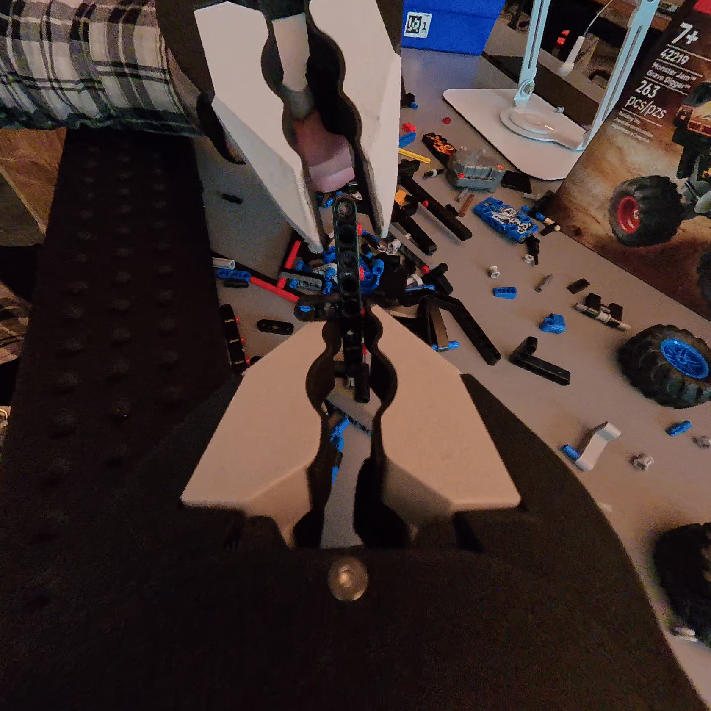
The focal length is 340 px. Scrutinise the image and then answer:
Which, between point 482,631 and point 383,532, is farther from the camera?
point 383,532

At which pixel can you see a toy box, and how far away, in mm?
[671,155], 245 mm

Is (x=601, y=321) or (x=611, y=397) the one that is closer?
(x=611, y=397)

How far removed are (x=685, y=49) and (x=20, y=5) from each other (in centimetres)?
43.5

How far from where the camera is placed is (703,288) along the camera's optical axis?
27.7cm

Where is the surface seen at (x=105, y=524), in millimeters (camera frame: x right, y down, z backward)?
(-44, 29, -60)

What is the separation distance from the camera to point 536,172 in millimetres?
379

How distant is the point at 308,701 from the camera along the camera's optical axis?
41 millimetres

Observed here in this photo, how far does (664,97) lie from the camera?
23.1 centimetres

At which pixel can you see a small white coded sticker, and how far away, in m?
(417, 24), 0.525 m

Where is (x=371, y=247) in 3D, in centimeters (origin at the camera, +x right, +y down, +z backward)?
(1.3, -9.0, -27.5)

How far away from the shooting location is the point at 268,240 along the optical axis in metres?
0.266

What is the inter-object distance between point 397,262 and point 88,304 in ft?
0.646

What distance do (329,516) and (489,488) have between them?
0.402 ft

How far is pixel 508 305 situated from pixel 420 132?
0.879ft

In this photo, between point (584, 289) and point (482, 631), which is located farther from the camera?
point (584, 289)

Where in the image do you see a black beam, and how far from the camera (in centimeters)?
(347, 252), 11.7 centimeters

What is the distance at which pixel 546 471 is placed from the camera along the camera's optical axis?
0.071 m

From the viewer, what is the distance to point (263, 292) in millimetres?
238

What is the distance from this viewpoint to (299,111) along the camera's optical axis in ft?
0.539
